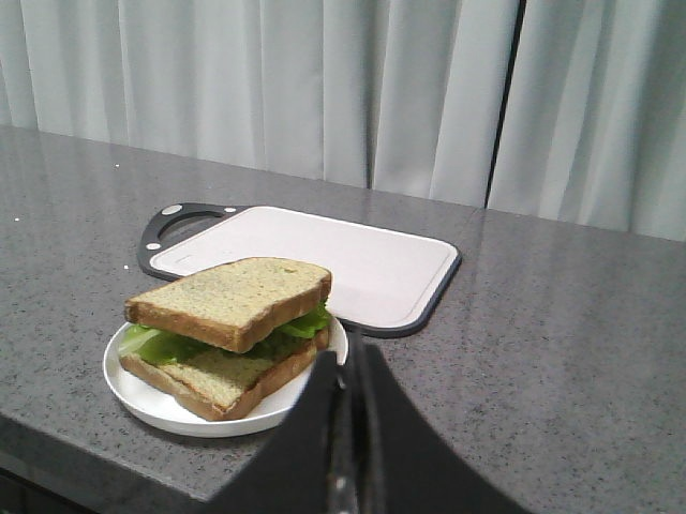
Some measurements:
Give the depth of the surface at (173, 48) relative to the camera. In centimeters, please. I'd estimate 95.3 centimeters.
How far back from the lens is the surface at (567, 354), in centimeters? It's about 46.1 centimeters away.
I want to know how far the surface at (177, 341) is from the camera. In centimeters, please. Estimated at 39.4 centimeters.
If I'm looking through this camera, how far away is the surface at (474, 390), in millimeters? It's about 409 millimeters away.
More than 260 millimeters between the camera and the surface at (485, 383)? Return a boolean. True
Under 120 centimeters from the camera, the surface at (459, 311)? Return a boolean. True
